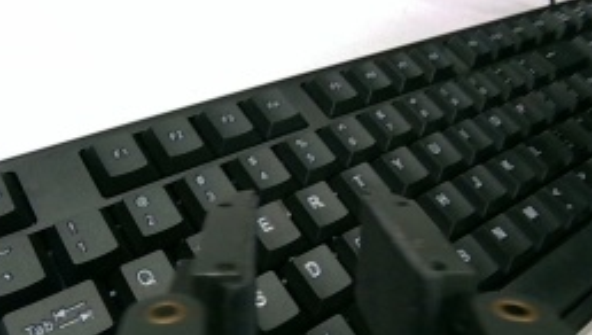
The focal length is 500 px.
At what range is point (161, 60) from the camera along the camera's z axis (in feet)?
0.695

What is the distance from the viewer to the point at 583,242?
0.177 metres

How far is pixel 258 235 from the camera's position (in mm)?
141

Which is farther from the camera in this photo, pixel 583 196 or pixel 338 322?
pixel 583 196

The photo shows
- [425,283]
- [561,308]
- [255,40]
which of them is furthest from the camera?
[255,40]

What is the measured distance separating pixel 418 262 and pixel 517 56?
208 millimetres

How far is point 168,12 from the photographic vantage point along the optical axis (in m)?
0.235

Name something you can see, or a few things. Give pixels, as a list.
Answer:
- keyboard [379, 184]

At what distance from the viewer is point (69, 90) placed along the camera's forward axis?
0.187 meters

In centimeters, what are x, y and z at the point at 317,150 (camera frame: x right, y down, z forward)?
(0.7, -0.6, 16.8)

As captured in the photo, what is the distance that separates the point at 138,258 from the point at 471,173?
119 millimetres

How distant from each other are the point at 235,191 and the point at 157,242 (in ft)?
0.092

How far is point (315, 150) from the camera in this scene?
16.8cm

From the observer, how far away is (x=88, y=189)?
139mm

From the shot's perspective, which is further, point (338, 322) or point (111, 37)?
point (111, 37)

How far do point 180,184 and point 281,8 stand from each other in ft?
0.479

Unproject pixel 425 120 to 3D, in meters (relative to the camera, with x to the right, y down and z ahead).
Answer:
(0.049, -0.018, 0.194)

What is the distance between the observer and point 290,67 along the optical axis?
0.231m
